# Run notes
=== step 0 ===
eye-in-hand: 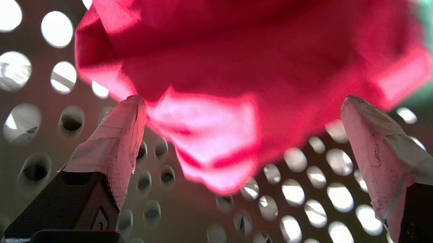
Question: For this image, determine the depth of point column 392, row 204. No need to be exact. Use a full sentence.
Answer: From the look of it, point column 392, row 204 is 8 centimetres from the camera.

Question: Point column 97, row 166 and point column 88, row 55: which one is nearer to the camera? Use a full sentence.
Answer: For point column 97, row 166 versus point column 88, row 55, closer to the camera is point column 97, row 166.

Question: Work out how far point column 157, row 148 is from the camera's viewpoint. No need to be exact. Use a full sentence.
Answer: Seen from the camera, point column 157, row 148 lies at a depth of 22 centimetres.

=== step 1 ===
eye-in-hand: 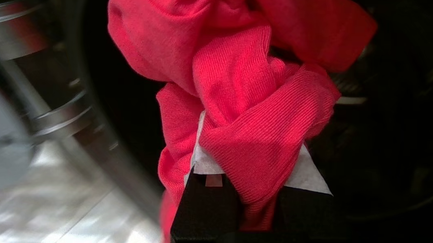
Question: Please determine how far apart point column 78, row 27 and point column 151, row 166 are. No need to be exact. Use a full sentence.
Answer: Point column 78, row 27 and point column 151, row 166 are 22 centimetres apart.

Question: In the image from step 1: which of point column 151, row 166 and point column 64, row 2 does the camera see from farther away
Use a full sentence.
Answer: Comparing point column 64, row 2 and point column 151, row 166, the more distant object is point column 151, row 166.

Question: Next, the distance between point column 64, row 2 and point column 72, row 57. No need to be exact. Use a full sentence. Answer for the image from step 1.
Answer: The actual distance between point column 64, row 2 and point column 72, row 57 is close to 7 centimetres.

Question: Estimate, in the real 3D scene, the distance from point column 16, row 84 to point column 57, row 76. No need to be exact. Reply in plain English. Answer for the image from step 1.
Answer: Straight-line distance, point column 16, row 84 to point column 57, row 76: 4 centimetres.

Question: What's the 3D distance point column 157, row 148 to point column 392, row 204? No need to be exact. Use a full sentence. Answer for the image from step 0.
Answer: Going straight from point column 157, row 148 to point column 392, row 204 covers 17 centimetres.

